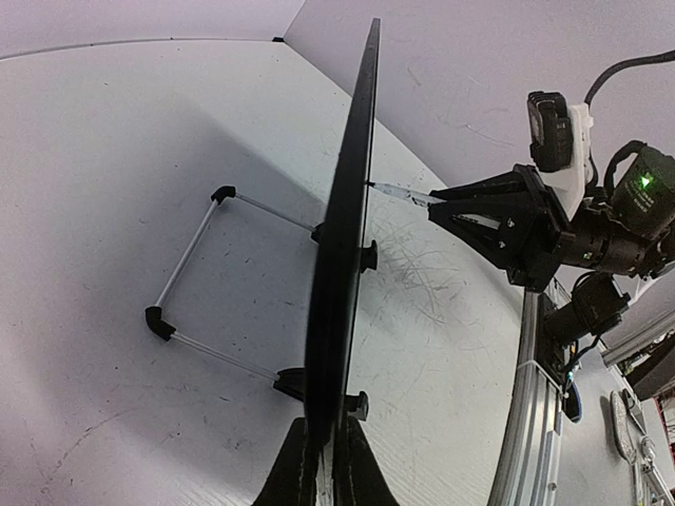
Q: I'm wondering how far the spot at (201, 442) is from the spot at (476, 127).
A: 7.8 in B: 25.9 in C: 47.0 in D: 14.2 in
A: B
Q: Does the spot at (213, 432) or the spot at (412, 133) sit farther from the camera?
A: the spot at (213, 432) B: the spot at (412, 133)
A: B
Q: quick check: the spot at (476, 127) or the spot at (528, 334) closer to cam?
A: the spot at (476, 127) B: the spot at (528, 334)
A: B
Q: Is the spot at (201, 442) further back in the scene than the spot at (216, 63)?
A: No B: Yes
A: A
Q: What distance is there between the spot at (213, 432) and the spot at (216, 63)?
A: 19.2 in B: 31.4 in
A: A
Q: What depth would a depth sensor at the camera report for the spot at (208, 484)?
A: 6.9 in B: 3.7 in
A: A
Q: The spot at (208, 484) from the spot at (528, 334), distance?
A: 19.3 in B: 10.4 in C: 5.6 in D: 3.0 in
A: A
